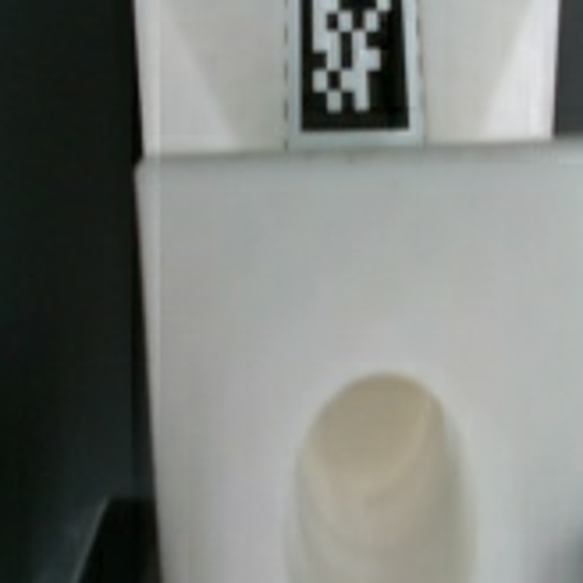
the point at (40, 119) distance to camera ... 13.2 cm.
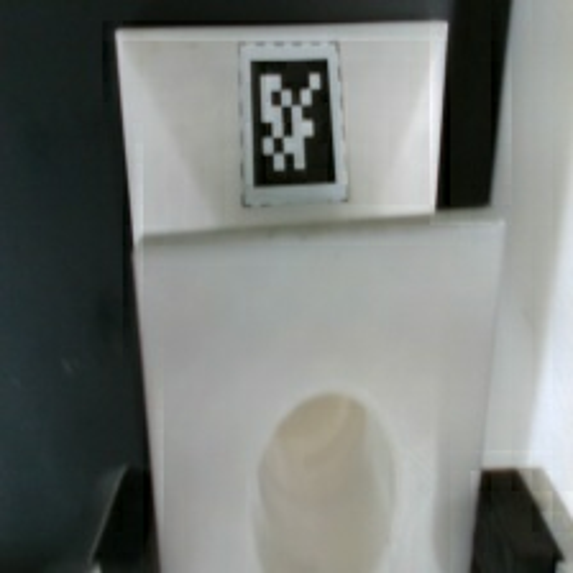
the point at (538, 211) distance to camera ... 11.0 cm.
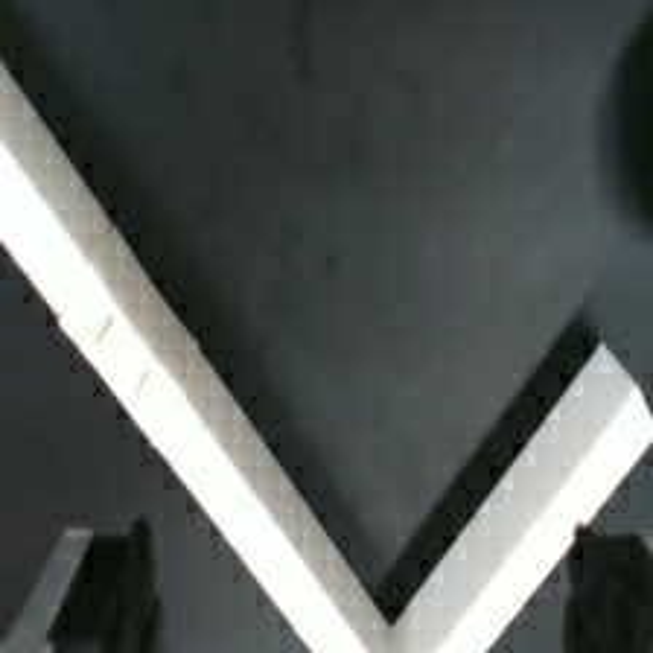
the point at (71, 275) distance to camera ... 19.0 cm.
